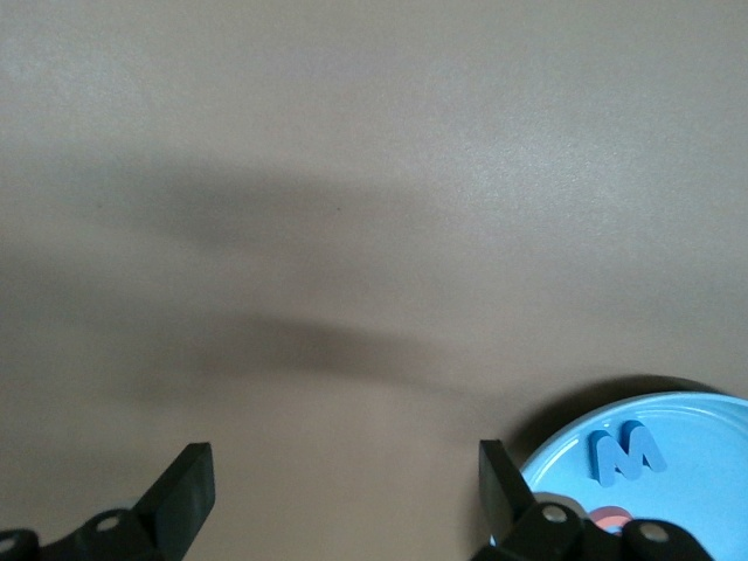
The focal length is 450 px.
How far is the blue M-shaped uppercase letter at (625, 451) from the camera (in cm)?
24.6
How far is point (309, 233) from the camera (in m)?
0.239
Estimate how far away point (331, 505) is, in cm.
27.5
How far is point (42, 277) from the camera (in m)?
0.247
